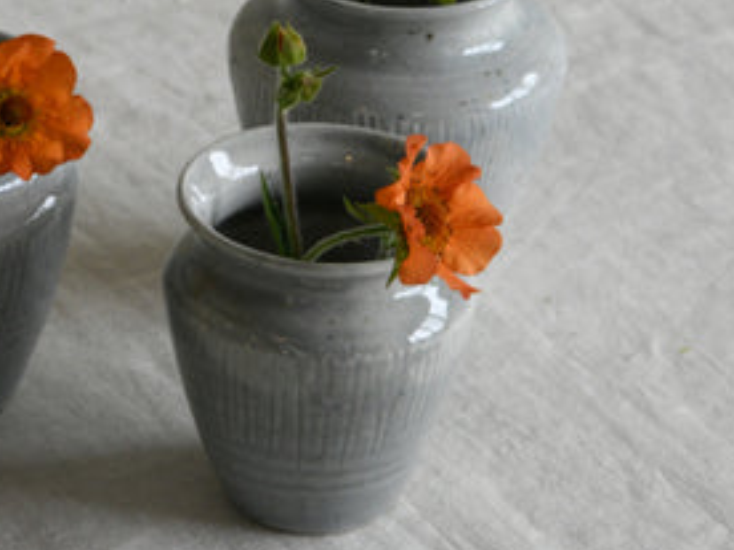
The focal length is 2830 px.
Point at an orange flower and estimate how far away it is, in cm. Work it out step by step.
Position in the image: (25, 107)
Opposite edges: (1, 43), (46, 171)
Span in pixels = sqrt((46 - 1)^2 + (171 - 43)^2) = 136 px
Actual span: about 3.5 cm
Depth = focal length * actual span / span in pixels = 2830 * 3.5 / 136 = 72.8 cm
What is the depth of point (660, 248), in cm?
90.5
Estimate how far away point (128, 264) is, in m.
0.893
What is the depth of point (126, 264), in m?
0.893
